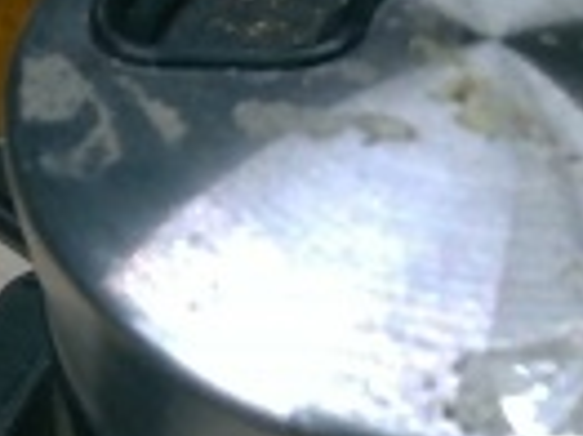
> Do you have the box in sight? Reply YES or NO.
NO
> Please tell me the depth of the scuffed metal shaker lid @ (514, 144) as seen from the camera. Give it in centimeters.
5.9 centimetres
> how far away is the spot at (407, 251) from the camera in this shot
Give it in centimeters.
5.4 centimetres
